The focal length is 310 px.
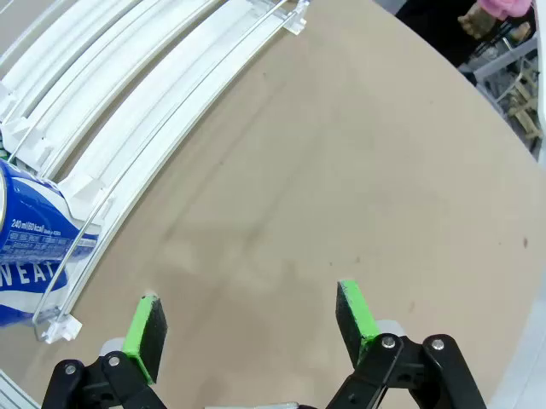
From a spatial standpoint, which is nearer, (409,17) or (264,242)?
(264,242)

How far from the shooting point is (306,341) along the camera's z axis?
0.810 feet

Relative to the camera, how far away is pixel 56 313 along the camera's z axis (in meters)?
0.190

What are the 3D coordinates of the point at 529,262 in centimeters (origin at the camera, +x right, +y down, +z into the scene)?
(36.5, 7.1, 32.8)

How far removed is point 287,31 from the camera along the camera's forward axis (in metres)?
0.285

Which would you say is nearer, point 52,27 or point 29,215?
point 29,215

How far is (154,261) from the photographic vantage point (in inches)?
9.03

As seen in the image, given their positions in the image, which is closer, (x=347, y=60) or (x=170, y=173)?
(x=170, y=173)

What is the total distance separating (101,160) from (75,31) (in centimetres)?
15.7

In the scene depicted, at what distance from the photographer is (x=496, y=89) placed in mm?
1477

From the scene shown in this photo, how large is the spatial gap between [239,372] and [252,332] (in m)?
0.037

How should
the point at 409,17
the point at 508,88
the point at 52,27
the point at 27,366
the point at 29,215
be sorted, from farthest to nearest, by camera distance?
the point at 508,88 > the point at 409,17 > the point at 52,27 > the point at 27,366 > the point at 29,215

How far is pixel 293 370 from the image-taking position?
0.241 m

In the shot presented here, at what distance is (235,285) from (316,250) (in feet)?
0.245

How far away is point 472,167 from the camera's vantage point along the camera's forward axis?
0.317m

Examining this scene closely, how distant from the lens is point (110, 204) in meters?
0.220

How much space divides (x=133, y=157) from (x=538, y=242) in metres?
0.531

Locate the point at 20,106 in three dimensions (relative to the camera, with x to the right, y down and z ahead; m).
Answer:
(-0.239, -0.101, 0.207)

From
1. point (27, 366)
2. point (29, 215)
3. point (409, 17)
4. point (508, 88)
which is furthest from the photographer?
point (508, 88)

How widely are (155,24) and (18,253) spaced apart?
9.68 inches

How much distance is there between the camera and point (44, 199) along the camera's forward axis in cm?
13.3

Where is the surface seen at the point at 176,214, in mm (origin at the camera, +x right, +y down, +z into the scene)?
(-78, 1, 238)

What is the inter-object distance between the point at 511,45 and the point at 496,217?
192.7 cm
